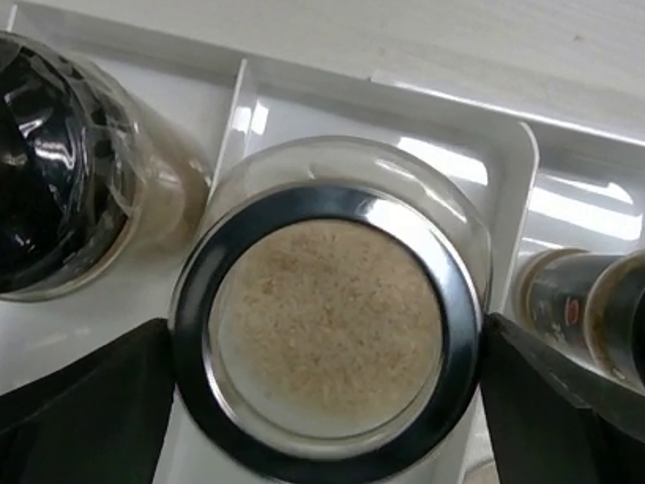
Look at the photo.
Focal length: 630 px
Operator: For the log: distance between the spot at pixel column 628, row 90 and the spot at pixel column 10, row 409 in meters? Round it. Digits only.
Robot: 0.24
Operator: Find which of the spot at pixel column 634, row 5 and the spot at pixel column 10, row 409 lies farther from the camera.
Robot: spot at pixel column 634, row 5
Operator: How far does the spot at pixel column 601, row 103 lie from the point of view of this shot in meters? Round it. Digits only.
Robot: 0.24
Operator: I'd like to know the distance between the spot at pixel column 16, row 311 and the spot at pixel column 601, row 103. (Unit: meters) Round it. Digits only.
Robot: 0.24
